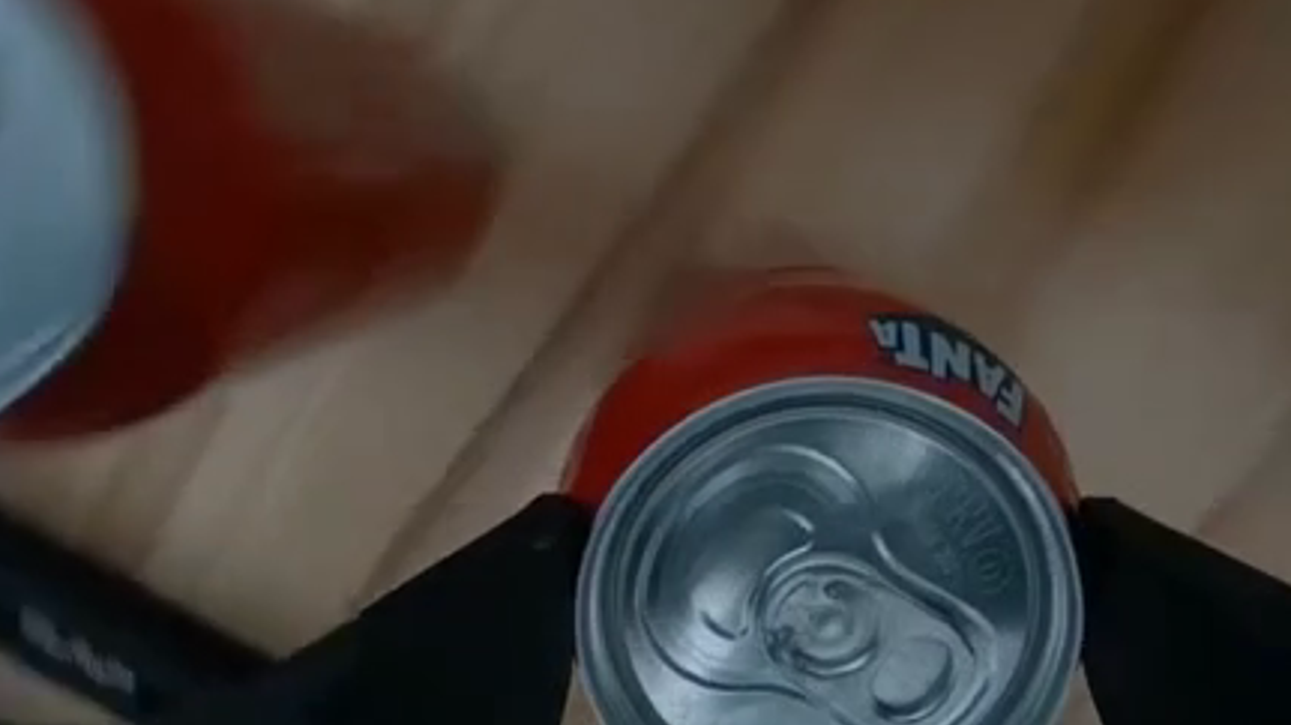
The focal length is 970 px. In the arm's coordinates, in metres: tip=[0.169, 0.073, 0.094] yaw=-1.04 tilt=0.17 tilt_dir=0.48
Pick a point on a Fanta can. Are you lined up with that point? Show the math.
Fanta can: at (831, 615)
Where the gripper would land: (830, 549)
Gap right in the picture: about -0.001 m
Gap up in the picture: about -0.004 m
Picture right, in the arm's axes = (cos(yaw), sin(yaw)) = (cos(-1.04), sin(-1.04)) = (0.506, -0.862)
Picture up, in the arm's axes = (-sin(yaw), cos(yaw)) = (0.862, 0.506)
Move = gap right * picture right + gap up * picture up = -0.001 * (0.506, -0.862) + (-0.004) * (0.862, 0.506) = (-0.004, -0.001) m
Goal = tip + move = (0.169, 0.073) + (-0.004, -0.001) = (0.165, 0.072) m
Distance to move = sqrt((-0.004)^2 + (-0.001)^2) = 0.004 m
Lined up (within 0.02 m)? 0.004 < 0.02, so yes
